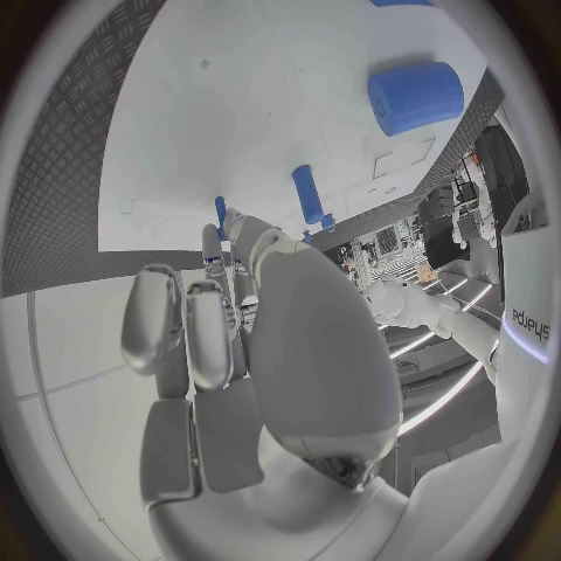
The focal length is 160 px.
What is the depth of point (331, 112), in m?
0.069
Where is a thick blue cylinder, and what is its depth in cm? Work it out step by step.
Location: (310, 203)
Edges: (300, 167), (316, 222)
Apparent size = √((316 - 300)² + (222 - 167)²) = 57 px
Real size ≈ 3.9 cm
Distance = focal length × real size / apparent size = 160 × 3.9 / 57 = 10.9 cm
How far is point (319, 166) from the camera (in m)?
0.119
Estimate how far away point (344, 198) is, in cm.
19.9
